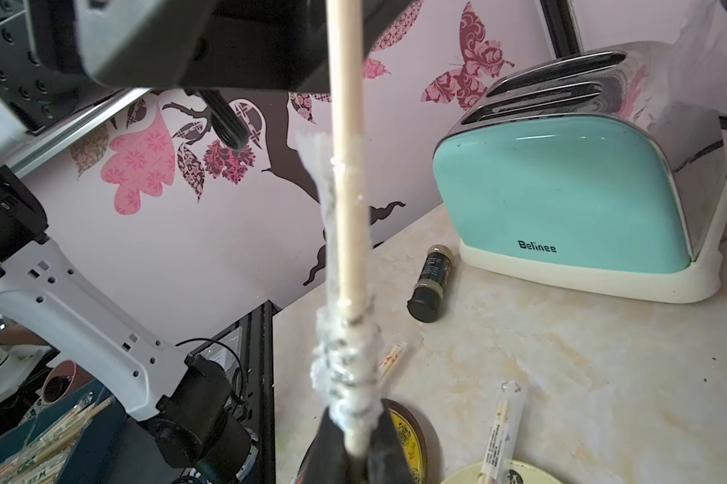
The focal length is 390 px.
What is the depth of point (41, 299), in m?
0.349
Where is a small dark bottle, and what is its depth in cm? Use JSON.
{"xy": [423, 303], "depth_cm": 50.2}
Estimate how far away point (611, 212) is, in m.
0.352
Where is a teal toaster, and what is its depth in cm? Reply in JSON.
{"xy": [587, 186], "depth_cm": 35.3}
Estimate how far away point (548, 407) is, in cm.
35.9
